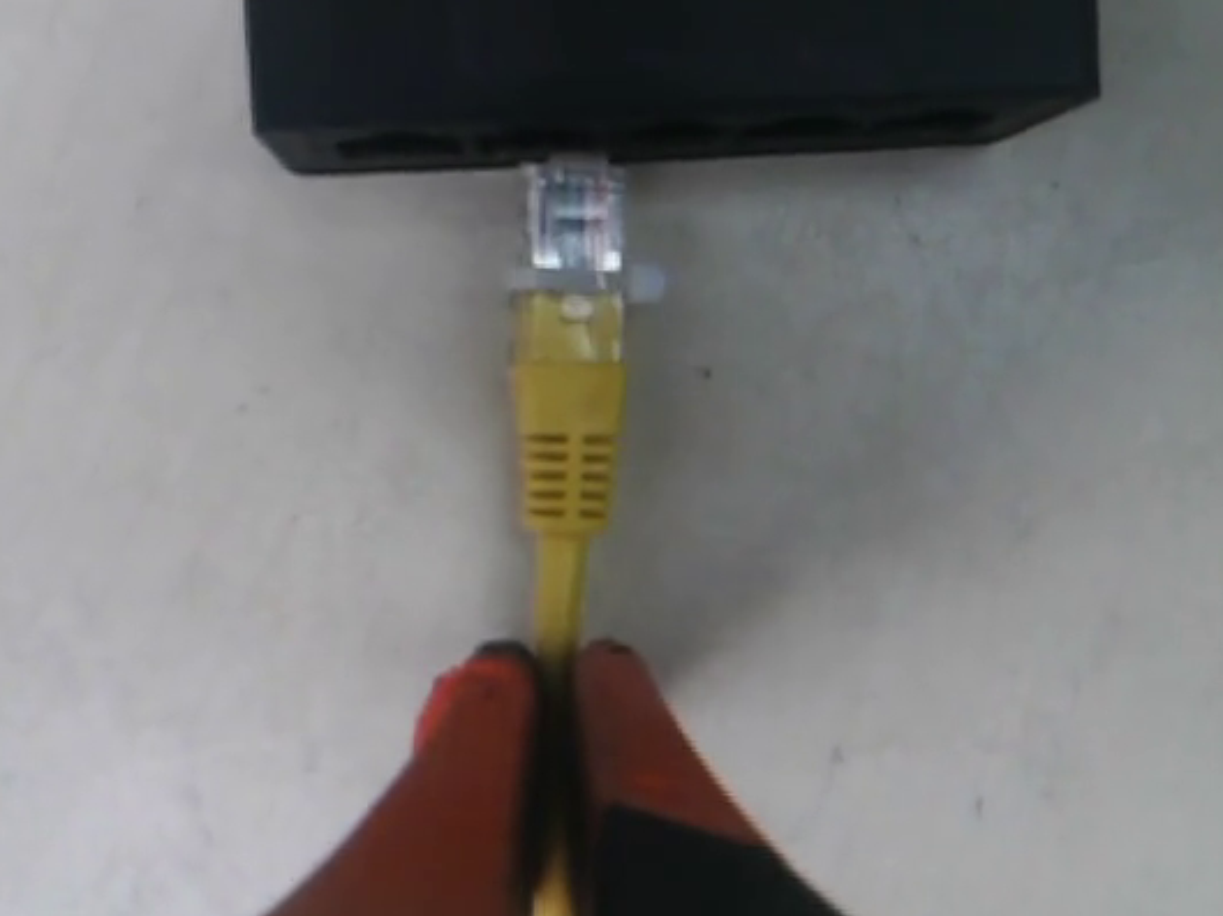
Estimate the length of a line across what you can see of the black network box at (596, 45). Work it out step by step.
Real size ≈ 7.9 cm
Edge pixels: (250, 45), (1097, 45)
Size in pixels = 1097 - 250 = 847 px
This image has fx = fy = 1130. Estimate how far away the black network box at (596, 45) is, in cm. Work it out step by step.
Distance from the camera = focal length · real size / size in pixels = 1130 · 7.9 / 847 = 10.5 cm
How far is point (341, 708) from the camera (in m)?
0.131
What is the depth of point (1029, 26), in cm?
10.8
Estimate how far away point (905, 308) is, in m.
0.134
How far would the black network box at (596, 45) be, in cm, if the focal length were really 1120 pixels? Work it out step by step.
Distance from the camera = focal length · real size / size in pixels = 1120 · 7.9 / 847 = 10.4 cm
